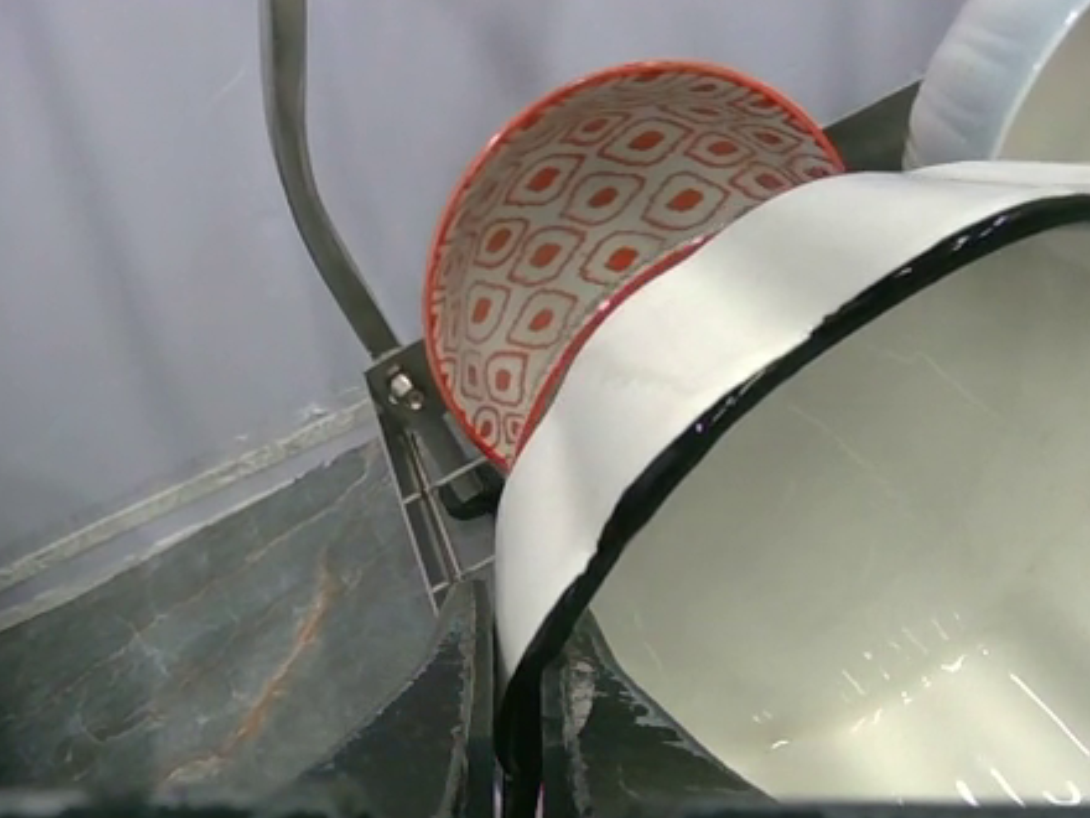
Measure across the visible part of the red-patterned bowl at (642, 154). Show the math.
True size: about 10.3 cm
Edge pixels: (432, 360), (750, 80)
Size in the image = sqrt((750 - 432)^2 + (360 - 80)^2) = 424 px
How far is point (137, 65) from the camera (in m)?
0.301
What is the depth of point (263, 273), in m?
0.355
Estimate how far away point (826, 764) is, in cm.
18.3
